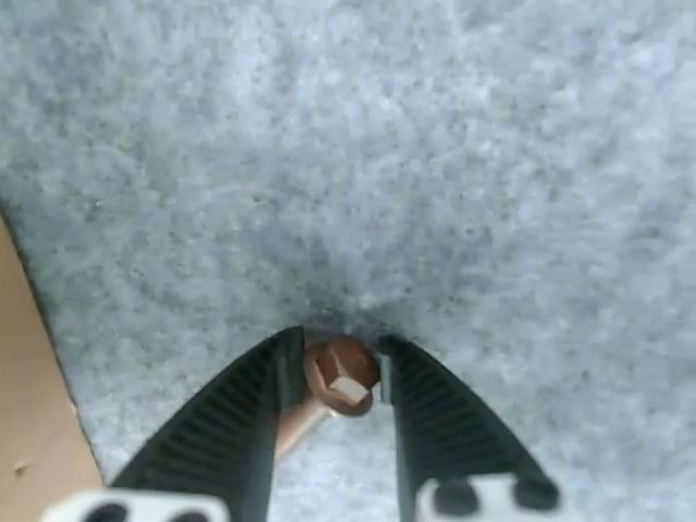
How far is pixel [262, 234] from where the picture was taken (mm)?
Its depth is about 115mm.
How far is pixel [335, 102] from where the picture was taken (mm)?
Its depth is about 102mm.
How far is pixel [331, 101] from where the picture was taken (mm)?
Its depth is about 102mm.
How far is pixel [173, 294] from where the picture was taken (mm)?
Its depth is about 124mm.
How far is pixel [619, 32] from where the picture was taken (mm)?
Its depth is about 92mm.
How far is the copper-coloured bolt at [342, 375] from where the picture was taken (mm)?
Its depth is about 109mm.
